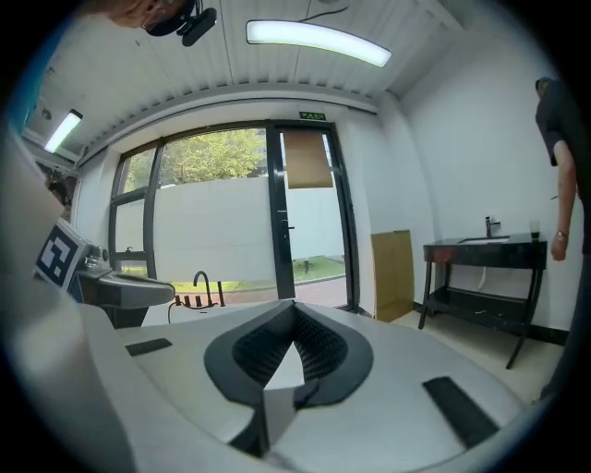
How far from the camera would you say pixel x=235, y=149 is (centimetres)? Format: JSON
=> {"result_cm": 161.1}
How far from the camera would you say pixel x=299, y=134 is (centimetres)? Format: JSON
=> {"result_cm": 172.5}
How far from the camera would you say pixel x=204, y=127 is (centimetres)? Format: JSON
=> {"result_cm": 150.2}
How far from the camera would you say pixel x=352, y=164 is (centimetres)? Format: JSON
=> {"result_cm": 156.3}
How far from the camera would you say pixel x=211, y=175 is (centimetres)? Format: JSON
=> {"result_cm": 155.8}
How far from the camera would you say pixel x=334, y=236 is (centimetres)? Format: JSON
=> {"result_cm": 169.1}
